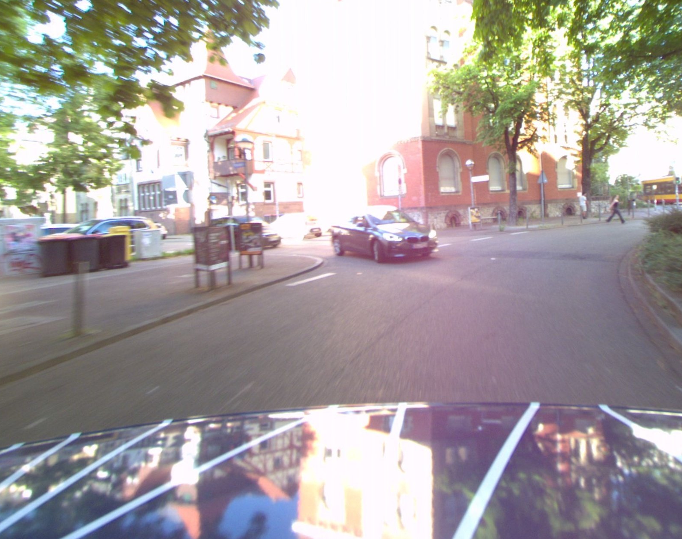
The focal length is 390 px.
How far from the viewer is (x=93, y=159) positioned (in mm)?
24646

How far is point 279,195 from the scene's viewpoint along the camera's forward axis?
3810cm

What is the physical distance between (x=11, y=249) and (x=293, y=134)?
29359mm

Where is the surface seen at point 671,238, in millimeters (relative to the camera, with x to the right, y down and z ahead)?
(7669, -631, 7943)

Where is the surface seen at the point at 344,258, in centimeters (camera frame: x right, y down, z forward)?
(26, -38, 1342)

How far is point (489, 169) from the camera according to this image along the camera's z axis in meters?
23.9

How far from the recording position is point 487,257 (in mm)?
10880

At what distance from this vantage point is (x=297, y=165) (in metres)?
39.4

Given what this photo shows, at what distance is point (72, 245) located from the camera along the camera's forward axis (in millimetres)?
12400

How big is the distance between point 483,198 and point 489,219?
4.70ft

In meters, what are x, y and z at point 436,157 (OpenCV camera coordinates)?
(5.61, -6.39, 21.40)

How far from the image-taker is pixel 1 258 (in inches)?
498

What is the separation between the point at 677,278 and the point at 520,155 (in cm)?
2275

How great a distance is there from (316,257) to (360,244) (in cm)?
328

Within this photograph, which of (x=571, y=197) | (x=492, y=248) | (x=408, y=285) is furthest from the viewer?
(x=571, y=197)

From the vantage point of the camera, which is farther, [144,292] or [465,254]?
[465,254]

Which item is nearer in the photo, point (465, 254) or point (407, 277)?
point (407, 277)

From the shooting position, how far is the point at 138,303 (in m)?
8.36

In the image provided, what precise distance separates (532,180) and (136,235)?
77.3 ft

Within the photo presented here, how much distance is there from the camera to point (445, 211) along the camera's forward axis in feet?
72.3

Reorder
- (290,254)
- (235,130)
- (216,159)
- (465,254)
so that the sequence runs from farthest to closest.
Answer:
(216,159), (235,130), (290,254), (465,254)

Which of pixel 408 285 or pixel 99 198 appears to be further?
pixel 99 198

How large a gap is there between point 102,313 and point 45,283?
5315 mm
